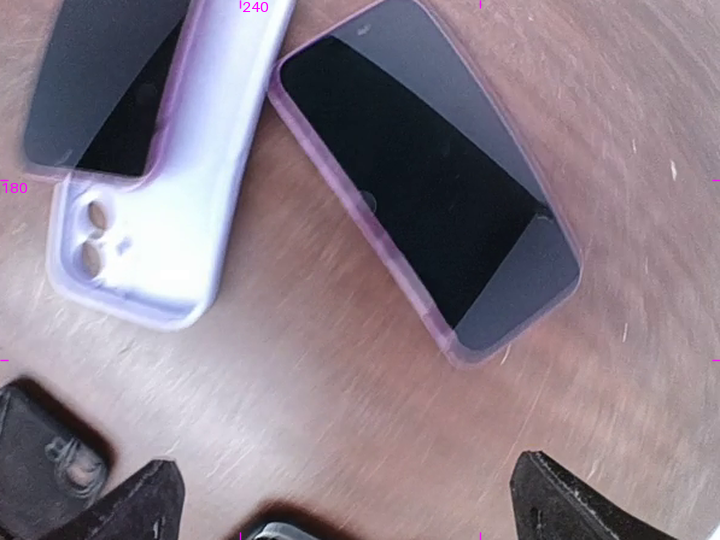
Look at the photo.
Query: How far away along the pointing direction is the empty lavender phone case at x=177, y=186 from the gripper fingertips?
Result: 8.9 cm
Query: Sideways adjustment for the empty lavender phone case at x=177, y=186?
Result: left by 6.6 cm
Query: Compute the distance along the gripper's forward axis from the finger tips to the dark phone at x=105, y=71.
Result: 8.7 cm
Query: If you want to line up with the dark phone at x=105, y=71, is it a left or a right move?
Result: left
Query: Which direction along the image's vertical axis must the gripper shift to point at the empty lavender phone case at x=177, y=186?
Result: up
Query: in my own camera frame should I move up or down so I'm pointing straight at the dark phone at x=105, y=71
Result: up
